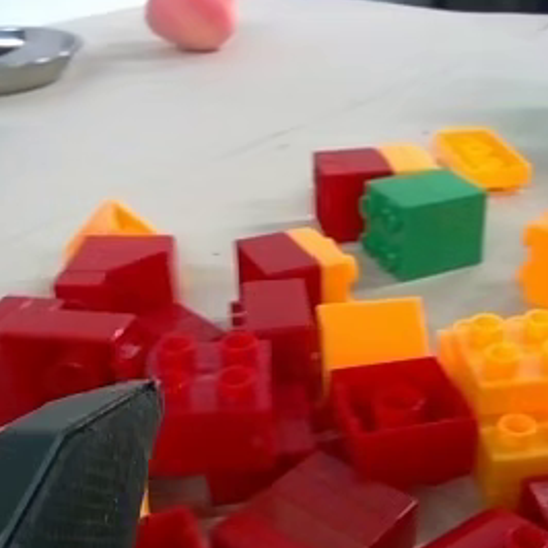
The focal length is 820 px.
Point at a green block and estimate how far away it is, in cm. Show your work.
Position in the image: (423, 217)
Opposite edges: (365, 225), (485, 225)
Apparent size = 485 − 365 = 120 px
Physical size ≈ 5.0 cm
Distance from the camera = focal length × physical size ÷ apparent size = 820 × 5.0 ÷ 120 = 34.2 cm
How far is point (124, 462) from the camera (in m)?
0.091
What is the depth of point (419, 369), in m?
0.228
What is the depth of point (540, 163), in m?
0.453
